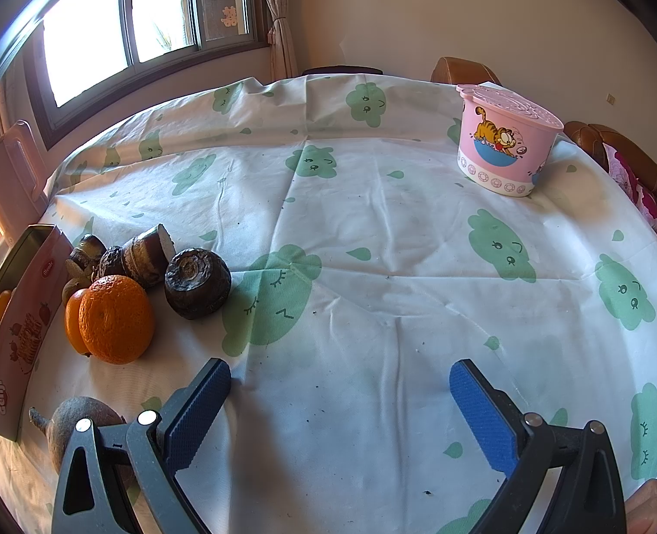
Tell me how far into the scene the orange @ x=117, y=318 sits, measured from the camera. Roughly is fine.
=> Depth: 9 centimeters.
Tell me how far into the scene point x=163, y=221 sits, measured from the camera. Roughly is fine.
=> Depth: 19 centimeters.
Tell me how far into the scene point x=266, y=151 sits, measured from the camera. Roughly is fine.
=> Depth: 25 centimeters.
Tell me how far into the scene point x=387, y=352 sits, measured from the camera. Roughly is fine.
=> Depth: 11 centimeters.
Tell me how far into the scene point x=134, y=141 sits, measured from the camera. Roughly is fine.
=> Depth: 28 centimeters.
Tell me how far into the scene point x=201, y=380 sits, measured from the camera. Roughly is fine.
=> Depth: 8 centimeters.
